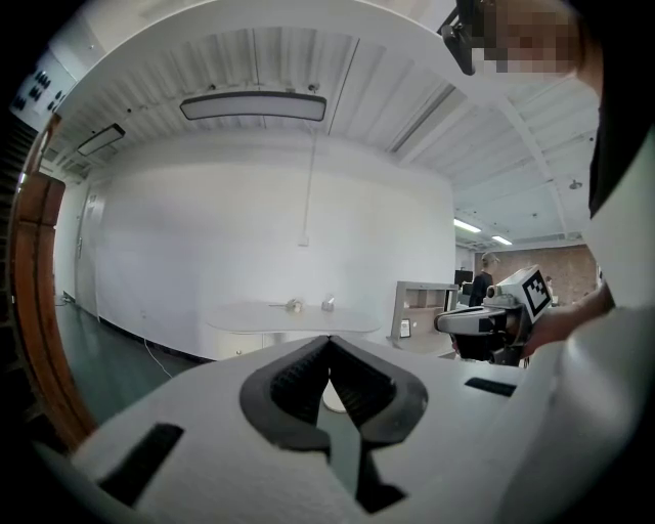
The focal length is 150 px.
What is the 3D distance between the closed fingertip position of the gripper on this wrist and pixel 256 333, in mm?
817

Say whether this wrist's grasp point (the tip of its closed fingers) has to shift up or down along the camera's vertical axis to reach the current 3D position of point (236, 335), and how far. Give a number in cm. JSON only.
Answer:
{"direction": "down", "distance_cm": 37.5}

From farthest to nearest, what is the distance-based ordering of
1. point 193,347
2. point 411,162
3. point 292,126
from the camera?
point 411,162 → point 292,126 → point 193,347

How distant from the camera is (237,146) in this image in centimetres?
130.9

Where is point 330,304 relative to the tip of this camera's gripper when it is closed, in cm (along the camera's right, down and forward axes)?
(0.8, 31.2, 115.9)

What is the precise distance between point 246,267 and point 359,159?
5.501 feet

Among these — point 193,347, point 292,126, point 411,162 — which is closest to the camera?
point 193,347

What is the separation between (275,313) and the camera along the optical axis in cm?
105.0

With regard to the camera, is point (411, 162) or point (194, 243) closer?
point (194, 243)

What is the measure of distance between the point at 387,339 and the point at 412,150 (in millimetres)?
2078

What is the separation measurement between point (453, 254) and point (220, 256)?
9.140 feet

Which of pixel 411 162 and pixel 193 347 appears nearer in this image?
pixel 193 347

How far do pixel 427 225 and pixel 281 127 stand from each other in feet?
6.867

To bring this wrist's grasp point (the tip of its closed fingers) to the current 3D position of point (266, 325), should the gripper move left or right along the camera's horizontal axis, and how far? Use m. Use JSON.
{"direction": "left", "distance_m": 0.364}

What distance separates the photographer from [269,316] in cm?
97.0

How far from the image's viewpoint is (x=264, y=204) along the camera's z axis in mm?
1353

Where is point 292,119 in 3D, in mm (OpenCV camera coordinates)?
(-388, -1534, 1293)

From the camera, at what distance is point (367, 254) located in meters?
1.524

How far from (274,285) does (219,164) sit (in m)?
1.407

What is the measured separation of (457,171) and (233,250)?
3051mm

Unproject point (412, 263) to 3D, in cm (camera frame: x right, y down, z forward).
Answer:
(96.8, 2.8, 163.3)

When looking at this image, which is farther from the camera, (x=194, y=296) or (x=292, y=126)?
(x=292, y=126)

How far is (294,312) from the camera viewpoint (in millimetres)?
1128

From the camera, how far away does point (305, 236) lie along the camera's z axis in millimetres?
1414

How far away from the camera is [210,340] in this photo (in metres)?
1.191

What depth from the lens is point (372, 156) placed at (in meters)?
1.600

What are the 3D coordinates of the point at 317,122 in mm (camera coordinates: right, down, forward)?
(-113, -1514, 1342)
